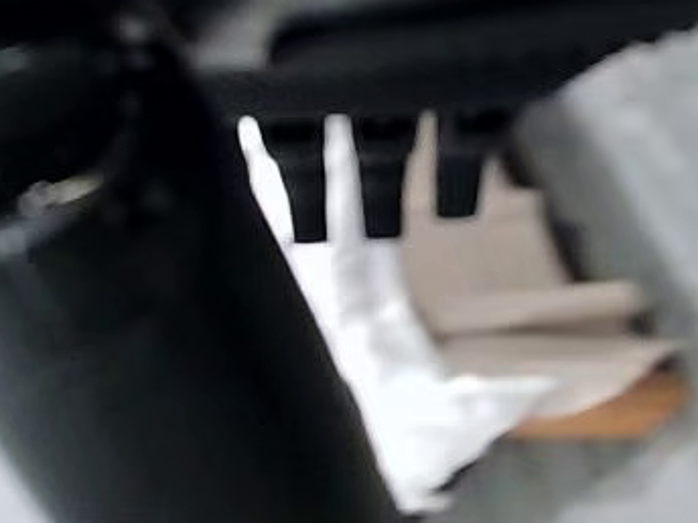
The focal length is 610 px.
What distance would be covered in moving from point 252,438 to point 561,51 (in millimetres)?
61

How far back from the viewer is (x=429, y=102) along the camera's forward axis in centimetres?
9.0

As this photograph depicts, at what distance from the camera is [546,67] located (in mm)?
83

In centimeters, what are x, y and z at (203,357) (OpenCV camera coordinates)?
(-1.6, 1.0, 6.8)

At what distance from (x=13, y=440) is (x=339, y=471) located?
0.039 m

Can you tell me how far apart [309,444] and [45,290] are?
0.121 feet

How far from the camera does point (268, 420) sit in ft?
0.245

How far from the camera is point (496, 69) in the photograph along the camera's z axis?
0.081 metres

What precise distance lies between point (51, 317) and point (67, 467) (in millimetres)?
18

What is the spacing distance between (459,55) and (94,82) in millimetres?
42

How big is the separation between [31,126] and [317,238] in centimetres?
11.0

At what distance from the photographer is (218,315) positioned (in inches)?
2.68

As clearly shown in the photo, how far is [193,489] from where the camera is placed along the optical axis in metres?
0.072

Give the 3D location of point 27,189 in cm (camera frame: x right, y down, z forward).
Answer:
(-3.1, -0.7, 6.1)

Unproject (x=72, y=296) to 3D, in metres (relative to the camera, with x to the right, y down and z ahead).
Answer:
(-0.027, 0.003, 0.062)

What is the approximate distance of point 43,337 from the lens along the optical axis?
6.4cm

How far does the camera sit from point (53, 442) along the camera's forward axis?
2.69 inches

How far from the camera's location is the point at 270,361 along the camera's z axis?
74 mm
